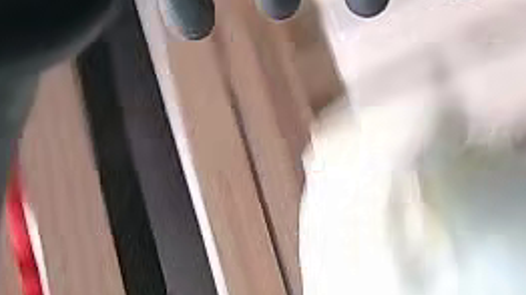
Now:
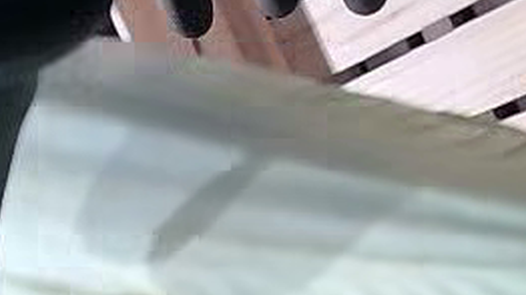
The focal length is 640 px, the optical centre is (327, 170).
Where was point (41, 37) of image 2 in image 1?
on the gripper
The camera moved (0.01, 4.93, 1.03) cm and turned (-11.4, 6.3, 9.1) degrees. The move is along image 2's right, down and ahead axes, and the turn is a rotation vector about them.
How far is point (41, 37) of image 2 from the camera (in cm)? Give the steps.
Match in image 1: it moves with the camera, so can't triangulate
Depth by eye ≈ 5.7 cm
